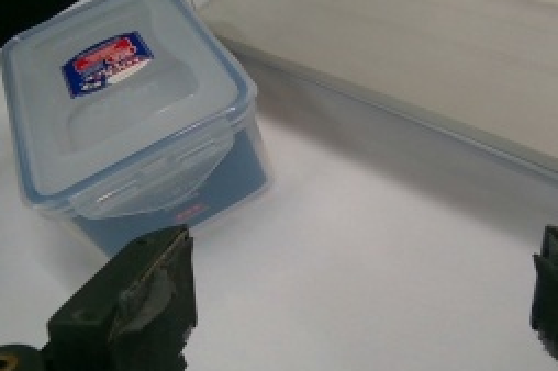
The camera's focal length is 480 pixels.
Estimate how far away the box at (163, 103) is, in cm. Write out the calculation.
Real size: about 12.4 cm
Opposite edges: (19, 165), (243, 70)
Size in pixels = sqrt((243 - 19)^2 + (165 - 70)^2) = 243 px
Depth = focal length * real size / size in pixels = 480 * 12.4 / 243 = 24.5 cm
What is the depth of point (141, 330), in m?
0.073
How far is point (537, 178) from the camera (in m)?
0.256
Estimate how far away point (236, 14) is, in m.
0.394
